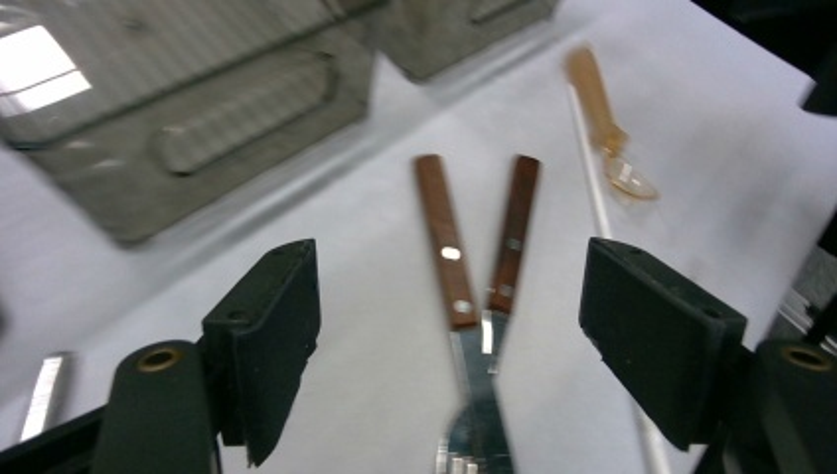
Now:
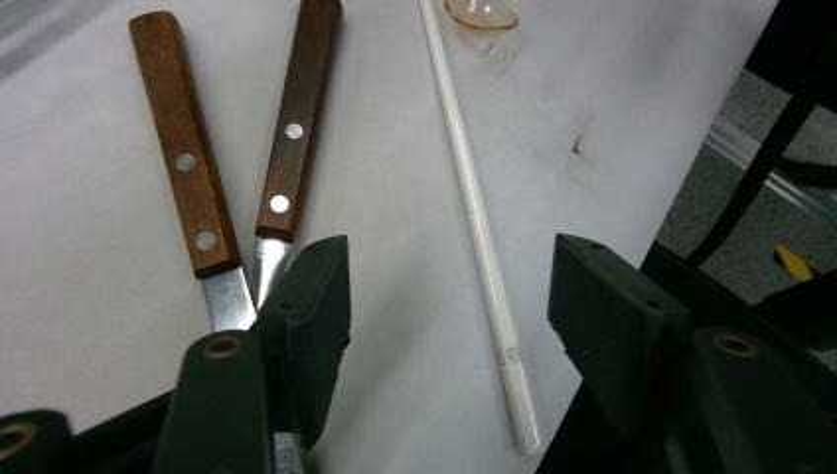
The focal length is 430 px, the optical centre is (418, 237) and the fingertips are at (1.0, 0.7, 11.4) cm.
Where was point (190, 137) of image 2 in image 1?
[450, 236]
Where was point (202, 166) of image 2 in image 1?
[460, 258]
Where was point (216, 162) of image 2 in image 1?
[465, 258]
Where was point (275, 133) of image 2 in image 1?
[501, 242]
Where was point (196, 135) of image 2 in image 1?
[453, 235]
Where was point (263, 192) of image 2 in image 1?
[494, 281]
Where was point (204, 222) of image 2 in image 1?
[461, 293]
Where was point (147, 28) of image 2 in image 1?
[424, 162]
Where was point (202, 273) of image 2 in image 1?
[458, 328]
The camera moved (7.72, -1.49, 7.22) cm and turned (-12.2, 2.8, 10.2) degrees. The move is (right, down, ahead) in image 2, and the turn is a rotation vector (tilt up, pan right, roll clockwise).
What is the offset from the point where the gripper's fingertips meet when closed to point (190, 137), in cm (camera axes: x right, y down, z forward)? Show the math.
Match in image 1: (450, 236)
Lens distortion: small
With the camera's turn undone = (450, 236) rotated by (12.2, -2.8, -10.2) degrees = (421, 140)
Parallax in x = 421 − 190 = 231 px
Pixels from centre = 421 − 418 = 3 px
Depth = (focal length × move right − pixels from centre × move ahead) / parallax = (430 × 7.72 − 3 × 7.22) / 231 = (3319.6 − 21.66) / 231 = 3297.94 / 231 = 14.3 cm
Right of the camera = (x − centre x) × depth / focal length = (190 − 418) × 14.3 / 430 = -7.6 cm
Down from the camera = (y − centre y) × depth / focal length = (137 − 237) × 14.3 / 430 = -3.3 cm
Offset = (right, down, depth) − fingertips = (-7.6, -3.3, 14.3) − (1.0, 0.7, 11.4) = (-8.6, -4.0, 2.9) cm
Between the fingers? no
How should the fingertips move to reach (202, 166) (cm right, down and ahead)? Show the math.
Match in image 1: (460, 258)
Lens distortion: small
With the camera's turn undone = (460, 258) rotated by (12.2, -2.8, -10.2) degrees = (434, 160)
Parallax in x = 434 − 202 = 232 px
Pixels from centre = 434 − 418 = 16 px
Depth = (focal length × move right − pixels from centre × move ahead) / parallax = (430 × 7.72 − 16 × 7.22) / 232 = (3319.6 − 115.52) / 232 = 3204.08 / 232 = 13.8 cm
Right of the camera = (x − centre x) × depth / focal length = (202 − 418) × 13.8 / 430 = -6.9 cm
Down from the camera = (y − centre y) × depth / focal length = (166 − 237) × 13.8 / 430 = -2.3 cm
Offset = (right, down, depth) − fingertips = (-6.9, -2.3, 13.8) − (1.0, 0.7, 11.4) = (-7.9, -3.0, 2.4) cm
Between the fingers? no
